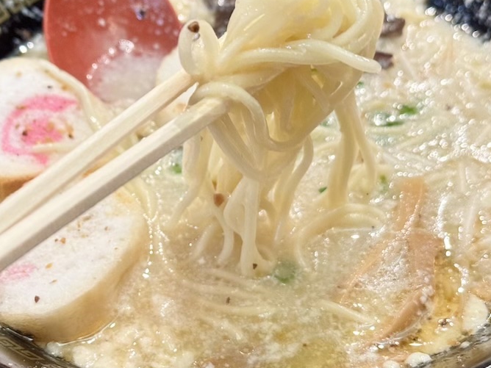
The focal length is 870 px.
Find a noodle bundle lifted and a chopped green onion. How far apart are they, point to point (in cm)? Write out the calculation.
Noodle bundle lifted: at (277, 102), depth ≈ 22.0 cm
Chopped green onion: at (395, 116), depth ≈ 28.6 cm
Offset in the image plane ≈ 3.9 cm
Depth offset = 28.6 - 22.0 = 6.6 cm
Distance = √(offset in the image plane² + depth offset²) = √(3.9² + 6.6²) = 7.7 cm
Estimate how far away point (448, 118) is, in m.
0.28
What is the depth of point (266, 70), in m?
0.21
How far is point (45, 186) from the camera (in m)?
0.20
